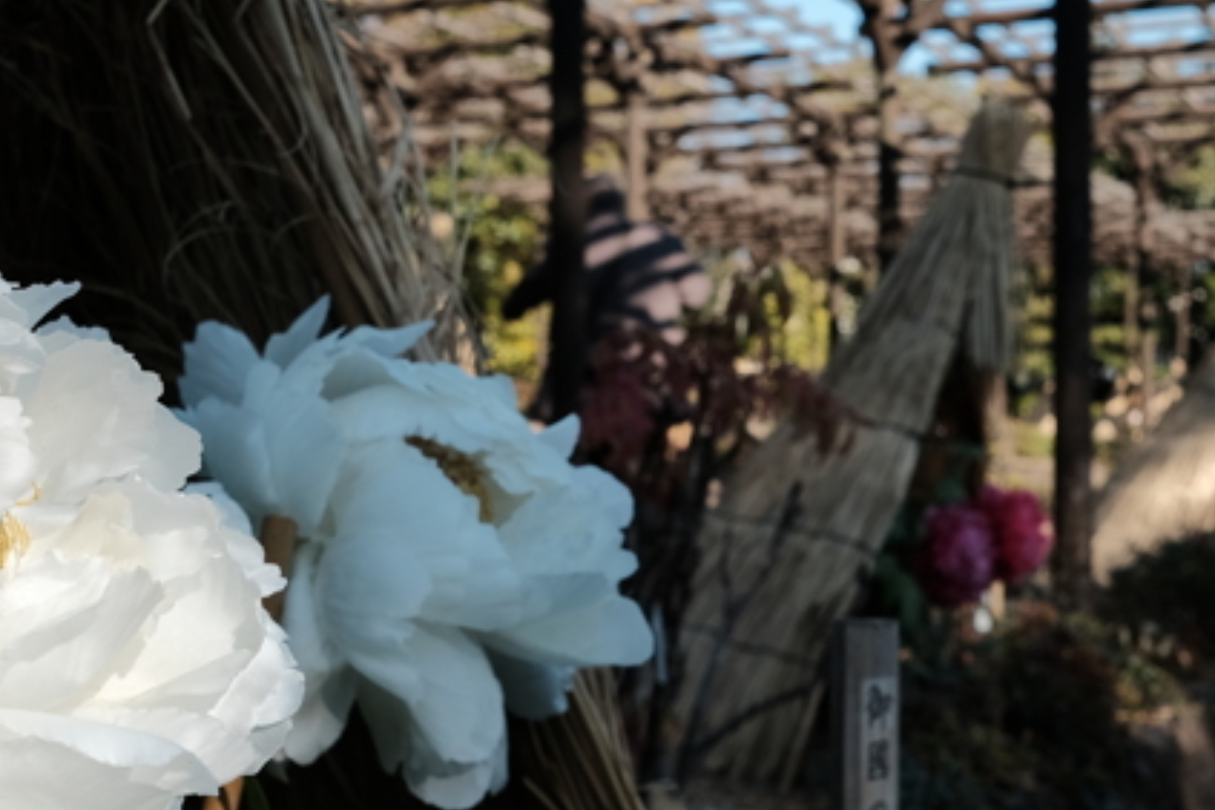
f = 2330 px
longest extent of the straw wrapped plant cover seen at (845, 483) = 1.21 meters
